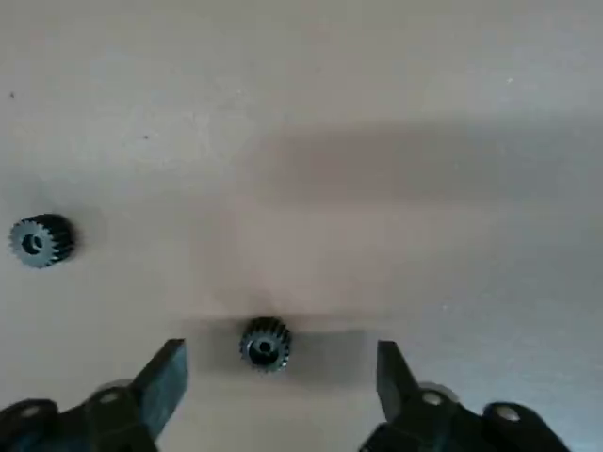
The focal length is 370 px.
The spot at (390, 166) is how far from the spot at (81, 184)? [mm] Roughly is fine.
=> About 129mm
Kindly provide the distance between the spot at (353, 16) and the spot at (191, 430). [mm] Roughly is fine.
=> About 197mm
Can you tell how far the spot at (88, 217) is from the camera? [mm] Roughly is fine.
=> About 157mm
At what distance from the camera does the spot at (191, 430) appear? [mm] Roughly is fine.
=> About 178mm
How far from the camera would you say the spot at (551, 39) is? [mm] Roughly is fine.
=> About 132mm
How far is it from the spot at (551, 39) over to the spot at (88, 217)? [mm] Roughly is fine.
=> About 196mm
